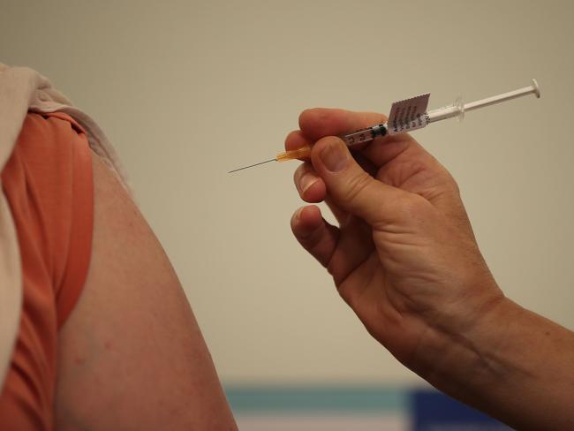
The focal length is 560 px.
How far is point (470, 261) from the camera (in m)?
0.225
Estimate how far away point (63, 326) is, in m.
0.155
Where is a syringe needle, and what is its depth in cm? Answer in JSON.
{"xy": [283, 157], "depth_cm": 23.7}
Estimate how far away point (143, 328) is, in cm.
16.2
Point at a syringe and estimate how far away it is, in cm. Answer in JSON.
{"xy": [408, 119], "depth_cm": 23.1}
